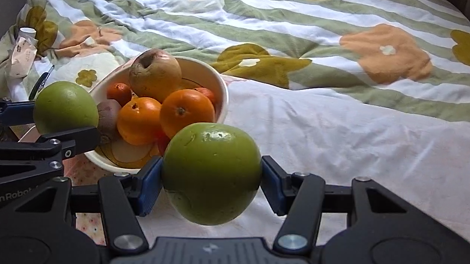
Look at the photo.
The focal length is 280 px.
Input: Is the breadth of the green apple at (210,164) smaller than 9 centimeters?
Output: yep
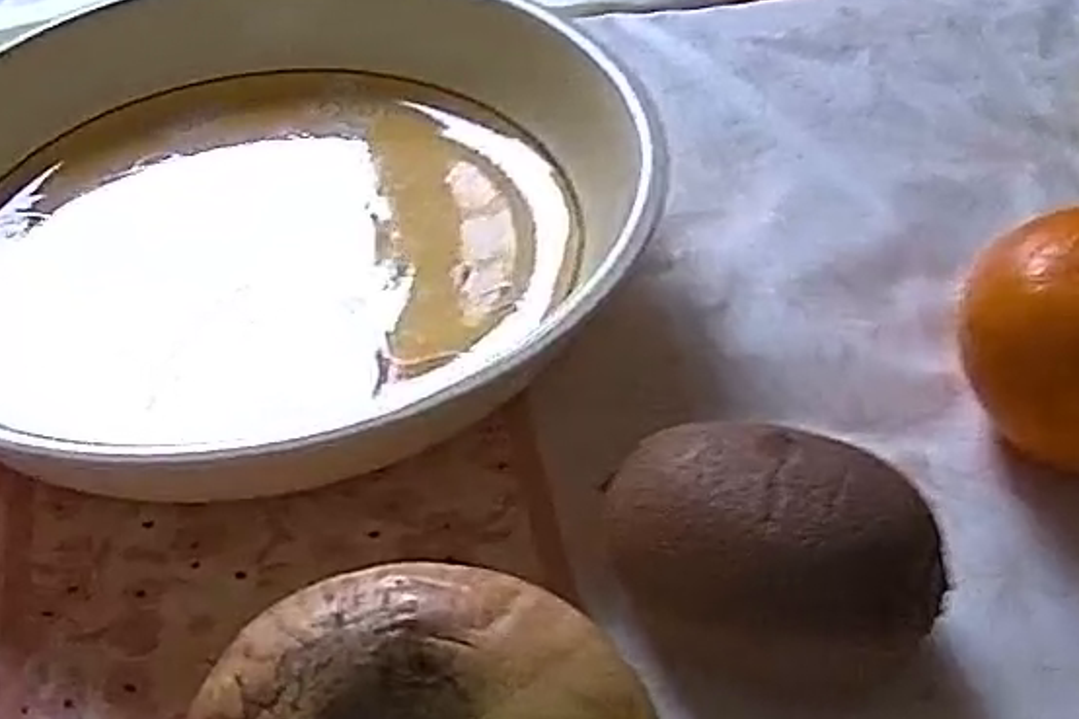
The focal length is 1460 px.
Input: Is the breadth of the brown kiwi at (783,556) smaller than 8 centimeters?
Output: yep
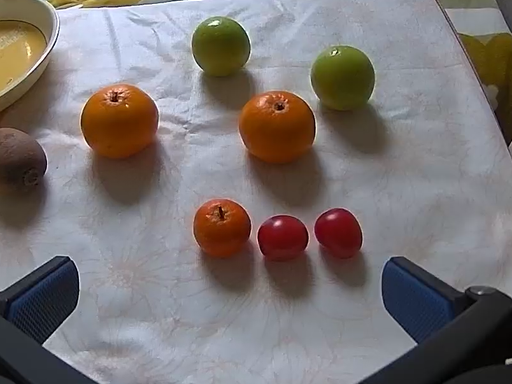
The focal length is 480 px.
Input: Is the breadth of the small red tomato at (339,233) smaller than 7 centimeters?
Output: yep
